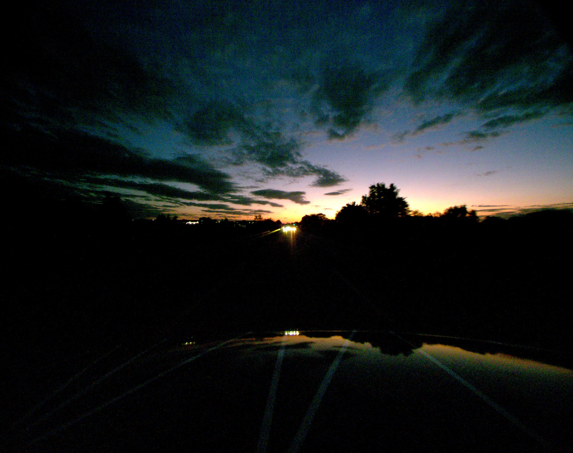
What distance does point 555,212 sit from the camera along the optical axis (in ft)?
84.1

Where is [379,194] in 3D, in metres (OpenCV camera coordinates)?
(20.88, -7.67, 45.56)

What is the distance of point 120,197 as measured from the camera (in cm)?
4613

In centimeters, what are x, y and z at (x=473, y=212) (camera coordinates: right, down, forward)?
(7080, -635, 7659)

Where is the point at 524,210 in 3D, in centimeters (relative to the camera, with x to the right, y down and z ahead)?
(4262, -326, 3614)

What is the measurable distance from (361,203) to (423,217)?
1978cm

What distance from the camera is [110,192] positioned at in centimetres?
4589

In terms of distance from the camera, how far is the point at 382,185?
43.9m

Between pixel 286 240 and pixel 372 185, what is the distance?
30.4 metres

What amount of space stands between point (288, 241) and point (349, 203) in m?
51.6

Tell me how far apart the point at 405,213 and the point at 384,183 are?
9.28 meters

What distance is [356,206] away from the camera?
62459 millimetres

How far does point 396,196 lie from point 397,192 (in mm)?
644

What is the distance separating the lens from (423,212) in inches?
1298

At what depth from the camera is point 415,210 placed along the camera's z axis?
110ft

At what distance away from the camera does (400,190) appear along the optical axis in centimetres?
4135

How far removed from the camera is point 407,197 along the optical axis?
43086mm
